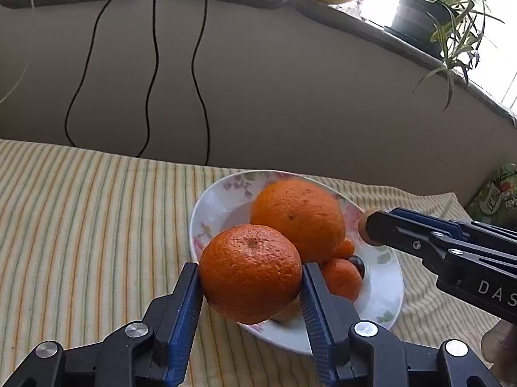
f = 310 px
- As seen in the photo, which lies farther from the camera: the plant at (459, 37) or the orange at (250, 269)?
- The plant.
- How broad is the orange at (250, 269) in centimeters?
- 3.6 centimeters.
